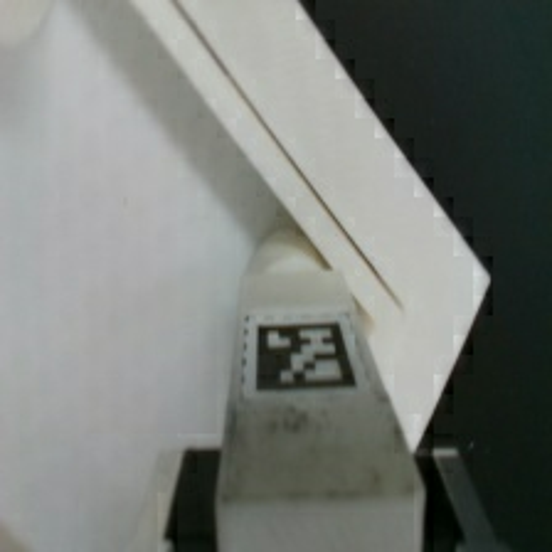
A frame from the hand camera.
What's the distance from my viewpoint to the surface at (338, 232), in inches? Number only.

4.8

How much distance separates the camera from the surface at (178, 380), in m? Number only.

0.151

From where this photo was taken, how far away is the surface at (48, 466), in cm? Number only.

15.2

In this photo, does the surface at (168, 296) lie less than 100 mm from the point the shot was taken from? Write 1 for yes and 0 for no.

0

